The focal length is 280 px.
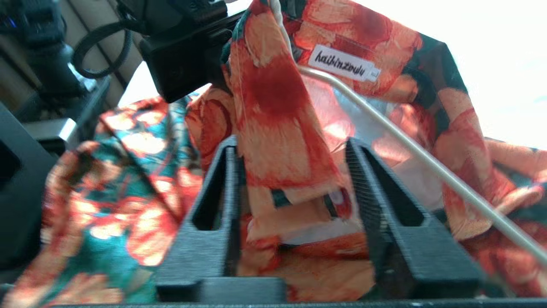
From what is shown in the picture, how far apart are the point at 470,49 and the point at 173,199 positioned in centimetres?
46.9

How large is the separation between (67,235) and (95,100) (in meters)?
0.382

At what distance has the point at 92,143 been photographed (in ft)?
1.298

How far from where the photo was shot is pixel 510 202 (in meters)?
0.196

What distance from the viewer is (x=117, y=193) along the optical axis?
347mm

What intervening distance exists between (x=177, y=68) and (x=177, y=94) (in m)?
0.022

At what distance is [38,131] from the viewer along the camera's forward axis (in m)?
0.494

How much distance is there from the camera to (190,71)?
0.208 meters

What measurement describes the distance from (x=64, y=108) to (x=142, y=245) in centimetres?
46.3

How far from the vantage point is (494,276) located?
0.604ft

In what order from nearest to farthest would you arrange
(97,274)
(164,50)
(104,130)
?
(164,50), (97,274), (104,130)

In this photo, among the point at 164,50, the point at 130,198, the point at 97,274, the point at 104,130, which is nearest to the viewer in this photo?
the point at 164,50

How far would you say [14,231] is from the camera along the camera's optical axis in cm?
35.7

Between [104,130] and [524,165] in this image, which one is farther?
[104,130]

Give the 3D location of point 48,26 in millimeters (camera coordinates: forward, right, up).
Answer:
(535, -442, 254)

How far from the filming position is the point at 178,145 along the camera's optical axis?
14.57 inches

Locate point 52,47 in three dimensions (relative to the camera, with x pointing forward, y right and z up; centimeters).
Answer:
(55.5, -45.2, 22.1)

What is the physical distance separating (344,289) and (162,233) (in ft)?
0.611

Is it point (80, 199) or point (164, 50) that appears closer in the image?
point (164, 50)

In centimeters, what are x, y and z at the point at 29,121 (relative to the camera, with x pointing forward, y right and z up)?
(54.9, -49.2, 6.9)

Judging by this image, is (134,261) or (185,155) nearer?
(134,261)

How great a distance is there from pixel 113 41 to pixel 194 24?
1252 millimetres

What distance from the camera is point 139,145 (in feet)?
1.236
